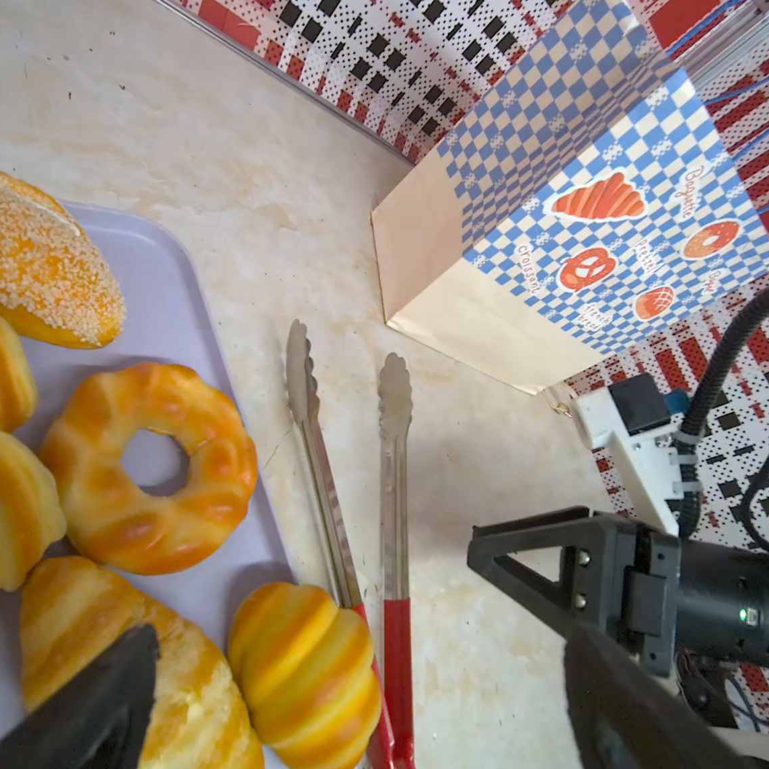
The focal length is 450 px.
**Question:** Suppose a detector swapped the horizontal pixel positions of the croissant at (306, 673) and the longer bread at (187, 693), with x growing rightward. Would the x-value it gives the longer bread at (187, 693) be too small or too large?
**Answer:** Too large.

**Question:** Sharing only one half of the picture, right or left, which half would mostly show the longer bread at (187, 693)?
**Answer:** Left.

